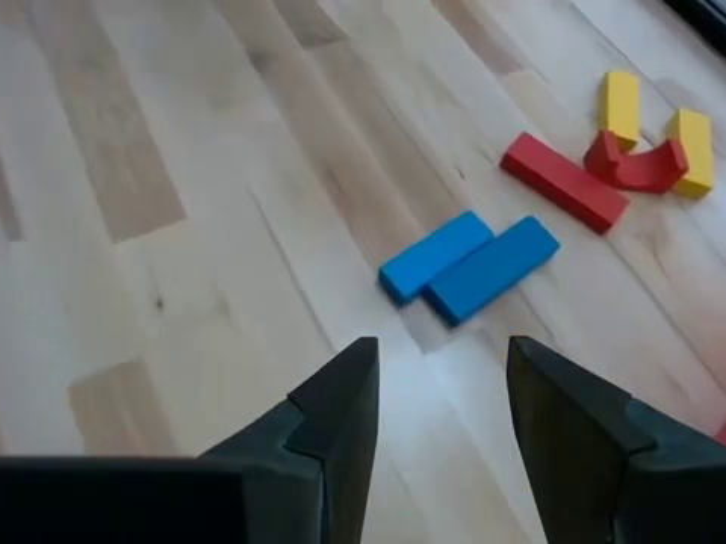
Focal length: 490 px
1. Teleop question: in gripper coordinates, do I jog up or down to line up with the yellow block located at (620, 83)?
In the end effector's frame, pointing straight at the yellow block located at (620, 83) requires the gripper to move up.
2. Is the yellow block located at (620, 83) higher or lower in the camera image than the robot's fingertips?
In the camera image, the yellow block located at (620, 83) appears higher than the robot's fingertips.
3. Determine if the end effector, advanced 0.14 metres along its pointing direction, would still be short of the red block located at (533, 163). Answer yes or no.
yes
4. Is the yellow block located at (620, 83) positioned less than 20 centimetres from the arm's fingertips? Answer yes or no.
no
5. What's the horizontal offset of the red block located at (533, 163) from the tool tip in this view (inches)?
3.4 inches to the right to line up with the red block located at (533, 163).
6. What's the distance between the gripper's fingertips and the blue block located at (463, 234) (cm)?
20.8 centimetres in a straight line.
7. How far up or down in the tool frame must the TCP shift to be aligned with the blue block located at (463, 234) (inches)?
The TCP, moving up or down in the gripper's own frame to center on the blue block located at (463, 234), needs to go 1.2 inches down.
